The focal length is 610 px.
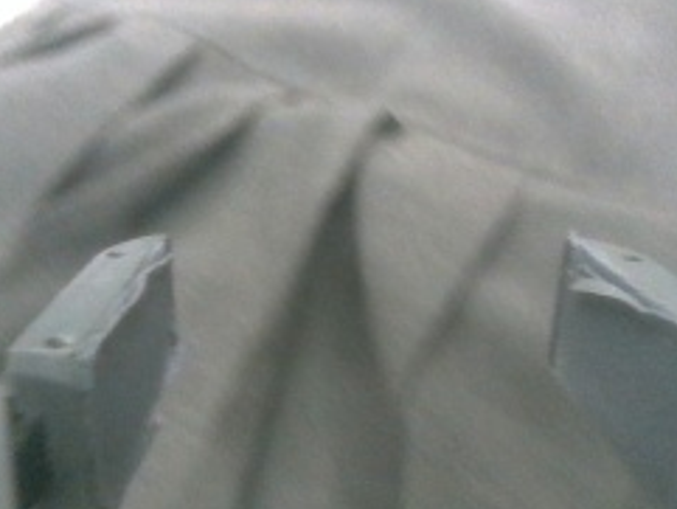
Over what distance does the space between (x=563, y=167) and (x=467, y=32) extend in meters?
0.09

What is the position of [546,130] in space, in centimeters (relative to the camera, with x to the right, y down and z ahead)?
(9.1, -5.4, 27.0)

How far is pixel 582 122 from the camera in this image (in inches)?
10.69

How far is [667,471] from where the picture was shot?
77mm

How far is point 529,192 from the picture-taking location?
0.25 meters

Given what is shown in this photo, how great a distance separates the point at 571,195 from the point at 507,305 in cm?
5.9

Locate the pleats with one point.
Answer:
[346,178]

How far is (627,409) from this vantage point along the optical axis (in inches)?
3.31

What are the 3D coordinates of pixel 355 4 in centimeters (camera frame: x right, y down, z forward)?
(0.9, -13.0, 31.4)

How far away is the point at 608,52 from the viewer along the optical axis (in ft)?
0.95

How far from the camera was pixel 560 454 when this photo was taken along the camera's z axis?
202 mm

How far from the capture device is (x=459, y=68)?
289mm

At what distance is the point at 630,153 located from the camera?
0.862 feet

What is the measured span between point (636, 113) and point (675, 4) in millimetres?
73
